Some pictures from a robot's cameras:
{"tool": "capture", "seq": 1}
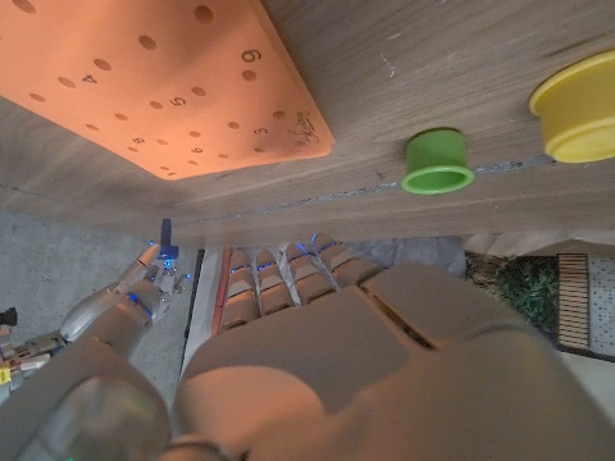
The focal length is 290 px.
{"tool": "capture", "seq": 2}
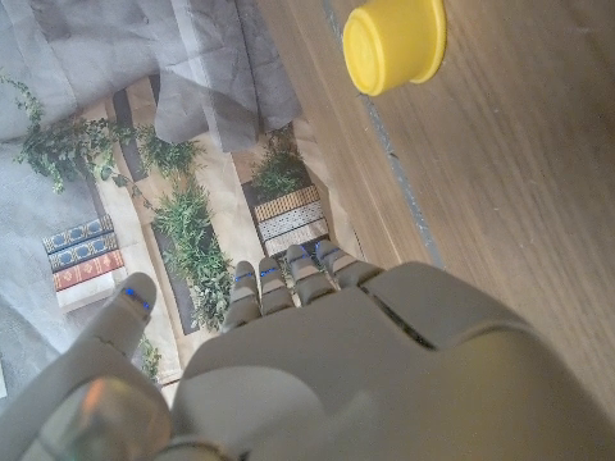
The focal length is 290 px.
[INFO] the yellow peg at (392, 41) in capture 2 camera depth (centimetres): 15.8
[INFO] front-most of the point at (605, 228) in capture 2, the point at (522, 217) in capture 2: point at (605, 228) in capture 2
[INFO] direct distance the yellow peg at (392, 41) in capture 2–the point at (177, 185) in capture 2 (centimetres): 43.5
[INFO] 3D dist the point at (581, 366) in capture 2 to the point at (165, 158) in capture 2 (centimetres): 54.1
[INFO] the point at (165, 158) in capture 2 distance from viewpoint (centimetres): 48.7
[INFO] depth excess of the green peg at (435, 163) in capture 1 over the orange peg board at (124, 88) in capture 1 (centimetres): 4.2
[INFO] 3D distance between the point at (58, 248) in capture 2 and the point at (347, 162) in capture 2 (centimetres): 53.7
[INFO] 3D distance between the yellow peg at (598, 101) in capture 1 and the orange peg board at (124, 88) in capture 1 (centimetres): 26.6
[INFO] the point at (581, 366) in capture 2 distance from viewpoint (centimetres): 17.0
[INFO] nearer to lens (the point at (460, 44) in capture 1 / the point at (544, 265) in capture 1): point at (460, 44) in capture 1
